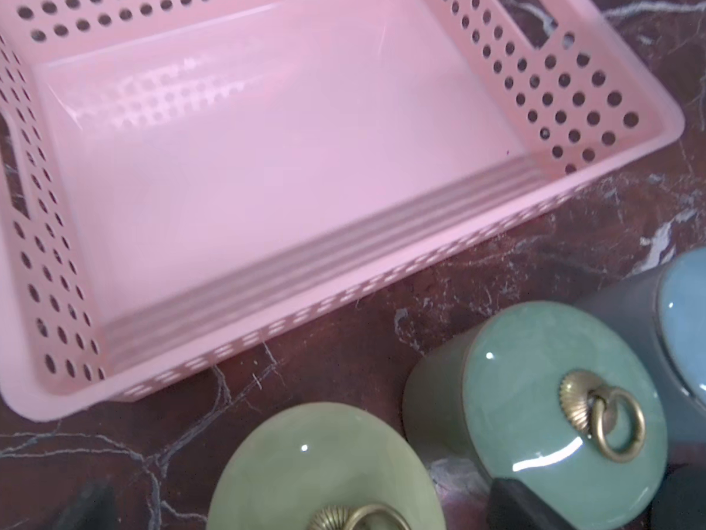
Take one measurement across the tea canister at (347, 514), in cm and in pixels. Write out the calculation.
True span ≈ 7.0 cm
Edges: (209, 514), (442, 514)
Apparent span = 442 - 209 = 233 px
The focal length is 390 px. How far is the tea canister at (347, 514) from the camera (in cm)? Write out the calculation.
Depth = focal length × true span / apparent span = 390 × 7.0 / 233 = 11.7 cm
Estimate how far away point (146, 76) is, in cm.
28.6
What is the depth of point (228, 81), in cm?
29.1
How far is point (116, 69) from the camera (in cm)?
28.6
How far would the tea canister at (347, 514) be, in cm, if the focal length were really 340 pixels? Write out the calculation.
Depth = focal length × true span / apparent span = 340 × 7.0 / 233 = 10.2 cm
